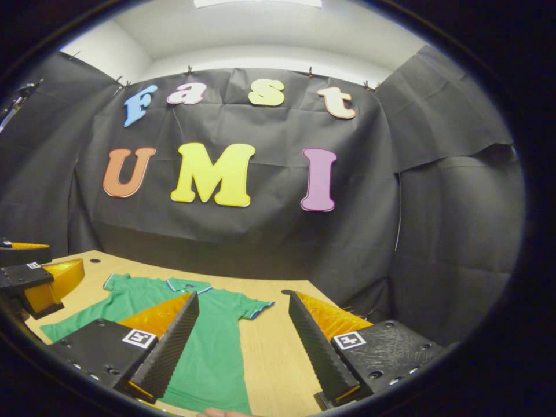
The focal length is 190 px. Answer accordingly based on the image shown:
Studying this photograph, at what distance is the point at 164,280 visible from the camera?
0.58 meters

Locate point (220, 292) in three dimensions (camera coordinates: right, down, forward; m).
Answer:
(-0.194, 0.341, 0.577)

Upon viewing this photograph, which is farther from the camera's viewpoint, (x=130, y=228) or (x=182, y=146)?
(x=182, y=146)

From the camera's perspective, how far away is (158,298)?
411 millimetres

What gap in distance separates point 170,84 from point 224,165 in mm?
828

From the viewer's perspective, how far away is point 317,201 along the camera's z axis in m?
0.76

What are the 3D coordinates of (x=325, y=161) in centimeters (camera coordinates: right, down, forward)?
(21.6, -23.1, 77.7)

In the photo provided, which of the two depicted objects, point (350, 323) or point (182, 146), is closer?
point (350, 323)

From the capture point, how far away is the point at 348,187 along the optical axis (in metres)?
0.80

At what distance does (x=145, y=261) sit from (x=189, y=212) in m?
0.36

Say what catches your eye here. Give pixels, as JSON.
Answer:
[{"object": "shirt", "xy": [214, 353]}]

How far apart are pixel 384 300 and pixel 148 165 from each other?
1388 mm

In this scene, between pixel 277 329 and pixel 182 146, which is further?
pixel 182 146

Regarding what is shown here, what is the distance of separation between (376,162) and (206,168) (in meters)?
0.82

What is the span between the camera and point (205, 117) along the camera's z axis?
79.2 cm

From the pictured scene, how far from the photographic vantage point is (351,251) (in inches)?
30.77

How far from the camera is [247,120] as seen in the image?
82.0 centimetres

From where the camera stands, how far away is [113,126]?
0.68 meters
